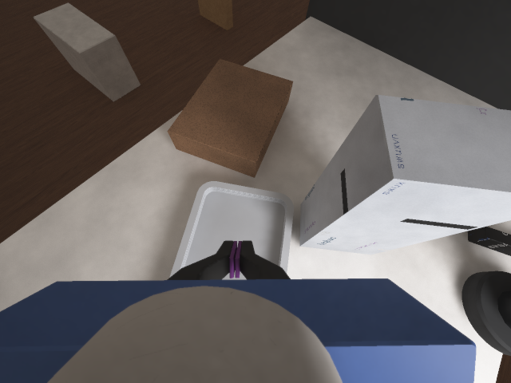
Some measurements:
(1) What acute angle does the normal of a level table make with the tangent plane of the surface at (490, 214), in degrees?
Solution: 0 degrees.
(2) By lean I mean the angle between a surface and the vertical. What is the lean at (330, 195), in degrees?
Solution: 0 degrees.
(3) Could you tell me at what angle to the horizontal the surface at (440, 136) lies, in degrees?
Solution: 0 degrees.
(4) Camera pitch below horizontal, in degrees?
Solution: 66 degrees.
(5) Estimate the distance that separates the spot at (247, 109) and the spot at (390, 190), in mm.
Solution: 248 mm.
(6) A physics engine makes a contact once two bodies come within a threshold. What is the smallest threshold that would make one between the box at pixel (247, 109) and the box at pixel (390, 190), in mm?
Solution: 77 mm.
